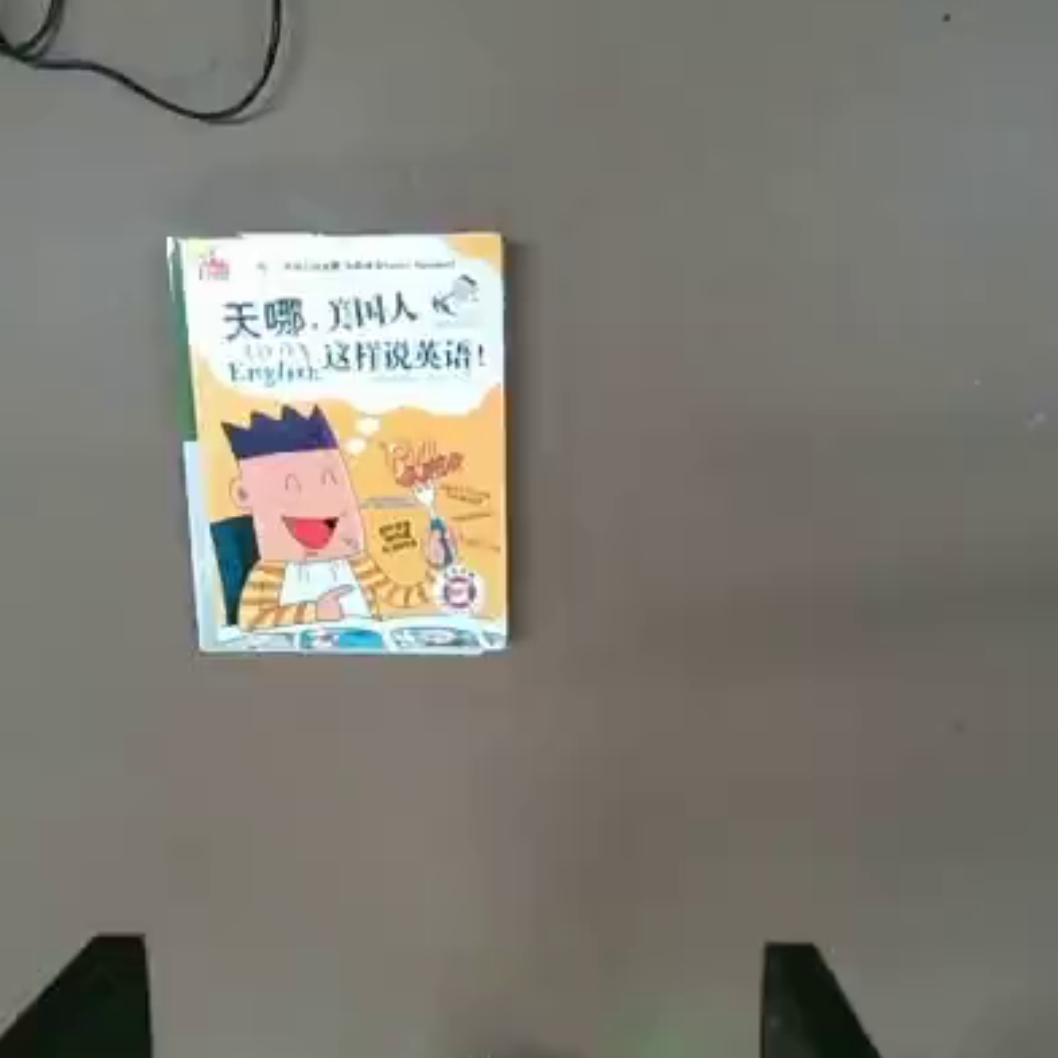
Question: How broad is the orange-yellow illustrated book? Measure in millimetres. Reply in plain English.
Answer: The true width of the orange-yellow illustrated book is 179 millimetres.

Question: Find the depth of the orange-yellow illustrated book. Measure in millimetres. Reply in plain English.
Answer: Along the camera's viewing axis, the orange-yellow illustrated book is 568 millimetres out.

